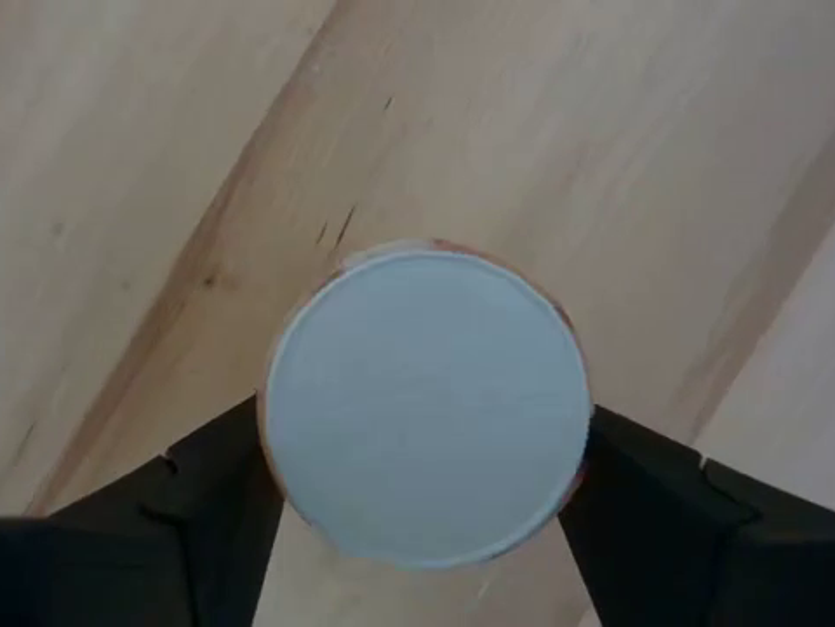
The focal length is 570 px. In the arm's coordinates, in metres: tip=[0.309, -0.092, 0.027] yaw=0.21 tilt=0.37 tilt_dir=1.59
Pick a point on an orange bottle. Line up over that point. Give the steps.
Orange bottle: at (428, 404)
Spot straight below the gripper: (423, 417)
Gap right in the image: about -0.006 m
Gap up in the image: about 0.007 m
Image right, in the arm's axes = (cos(yaw), sin(yaw)) = (cos(0.21), sin(0.21)) = (0.978, 0.208)
Image up, in the arm's axes = (-sin(yaw), cos(yaw)) = (-0.208, 0.978)
Move = gap right * image right + gap up * image up = -0.006 * (0.978, 0.208) + 0.007 * (-0.208, 0.978) = (-0.007, 0.006) m
Target = tip + move = (0.309, -0.092) + (-0.007, 0.006) = (0.302, -0.086) m
Distance to move = sqrt((-0.007)^2 + 0.006^2) = 0.009 m
Already lined up (within 0.02 m)? 0.009 < 0.02, so yes
